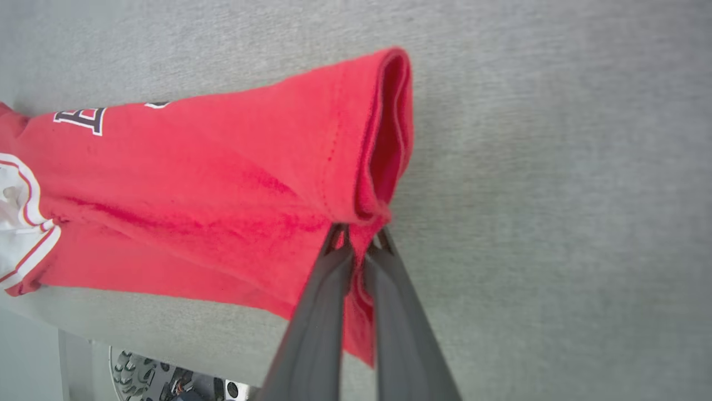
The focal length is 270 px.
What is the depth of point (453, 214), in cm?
13.5
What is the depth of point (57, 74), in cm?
23.7
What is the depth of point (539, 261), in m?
0.126
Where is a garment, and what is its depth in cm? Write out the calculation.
Position in the image: (186, 192)
Endpoints: (193, 97), (223, 301)
Span in the image = sqrt((223 - 193)^2 + (301 - 97)^2) = 206 px
Actual span ≈ 13.2 cm
Depth = focal length * actual span / span in the image = 270 * 13.2 / 206 = 17.3 cm
